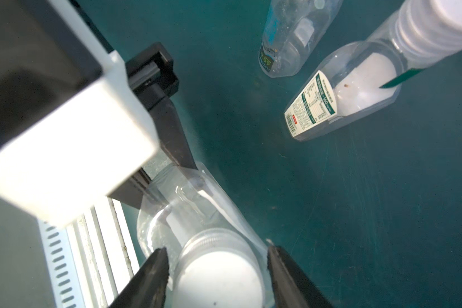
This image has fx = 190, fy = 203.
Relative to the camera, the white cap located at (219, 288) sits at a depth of 7.6 centimetres.
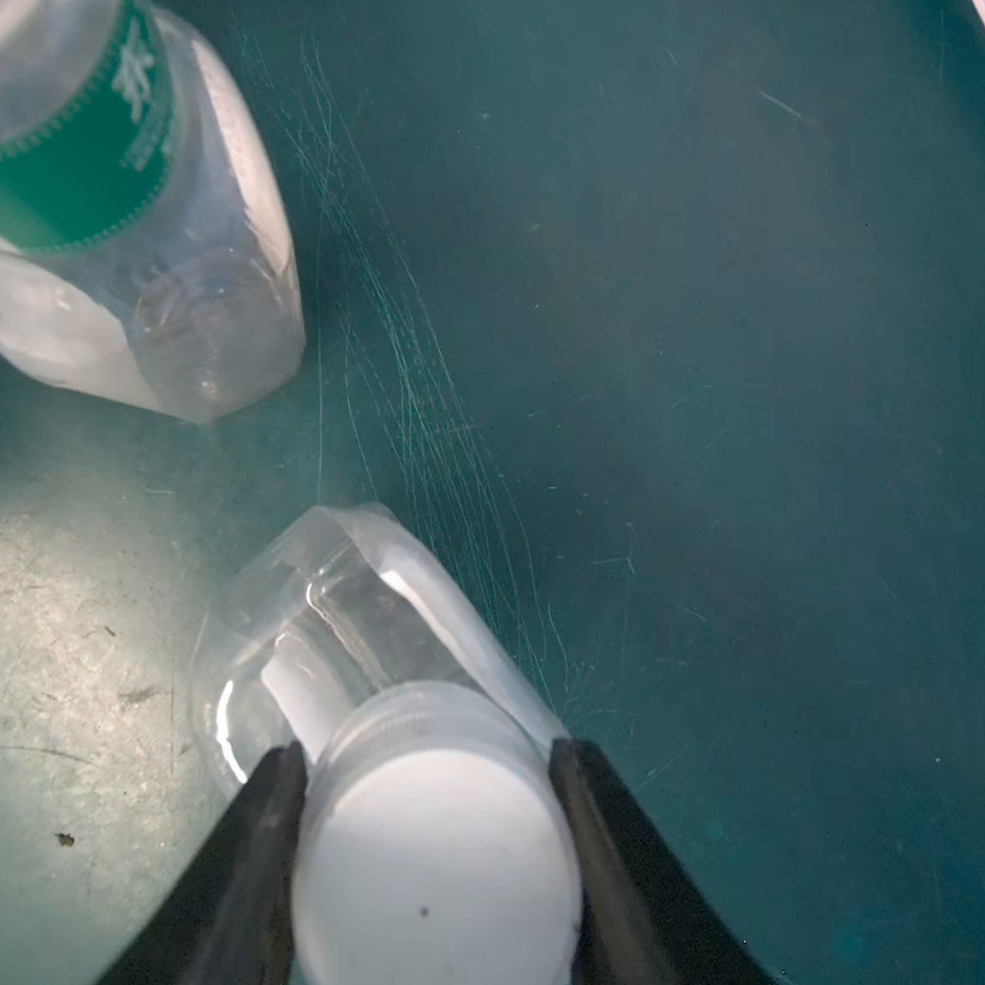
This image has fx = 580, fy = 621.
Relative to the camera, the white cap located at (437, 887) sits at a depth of 7.2 centimetres.
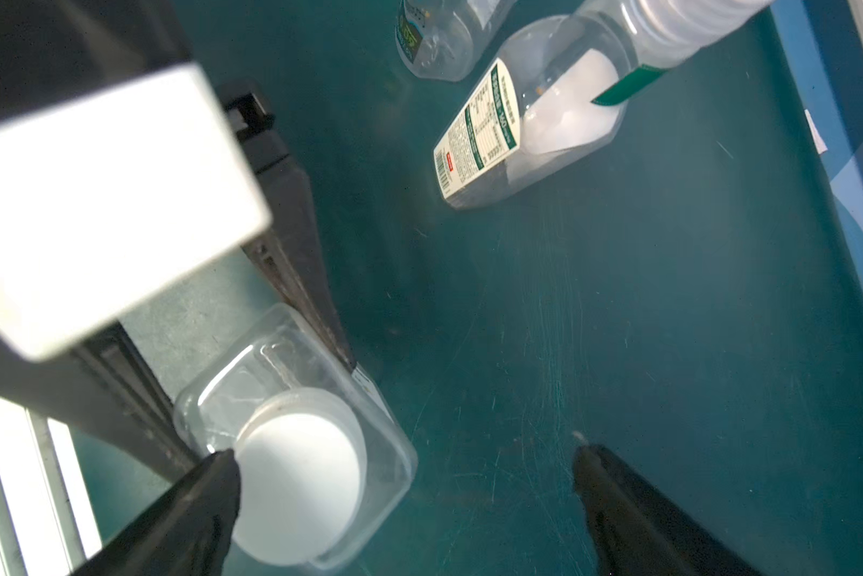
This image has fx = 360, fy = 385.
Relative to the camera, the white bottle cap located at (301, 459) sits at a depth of 9.6 centimetres.
